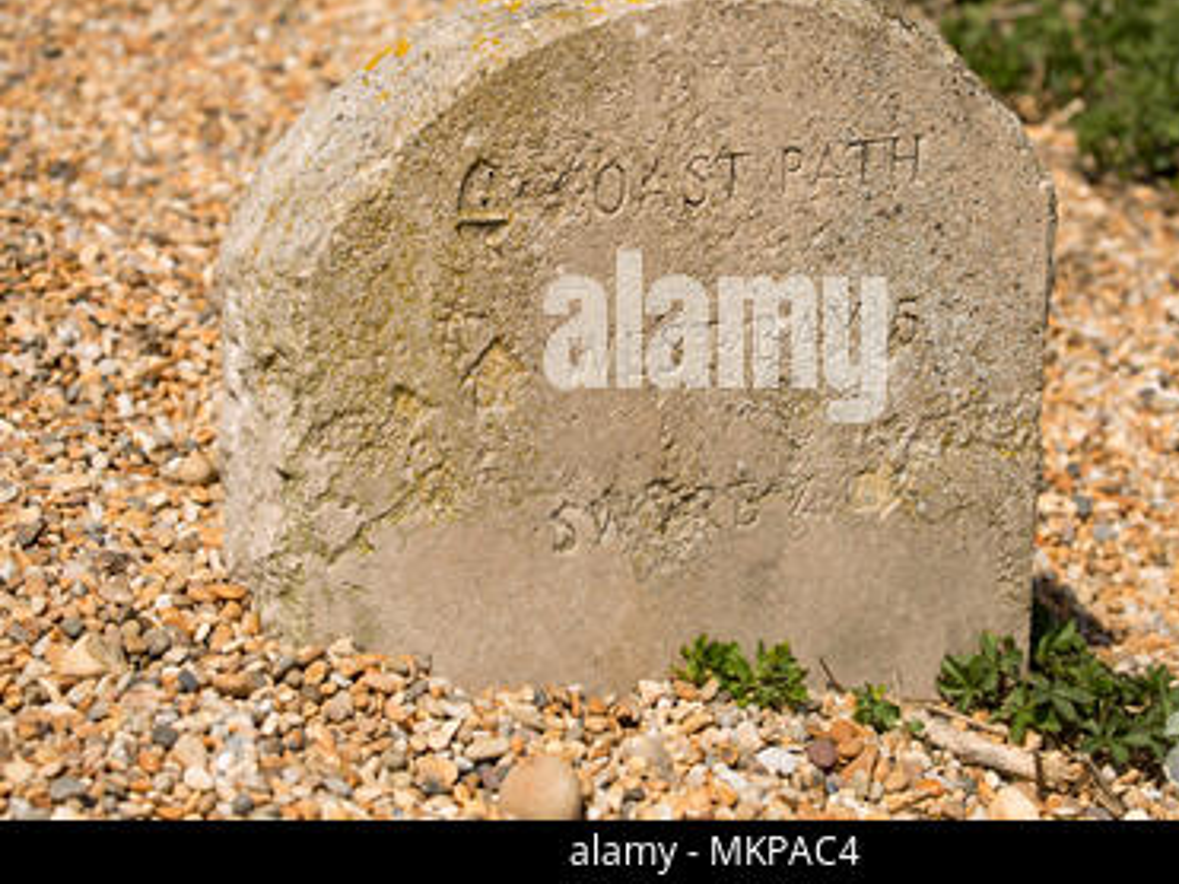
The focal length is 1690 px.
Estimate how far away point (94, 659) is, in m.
3.527
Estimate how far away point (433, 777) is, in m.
3.452
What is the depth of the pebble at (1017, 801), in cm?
368.2
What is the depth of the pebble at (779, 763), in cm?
366.0
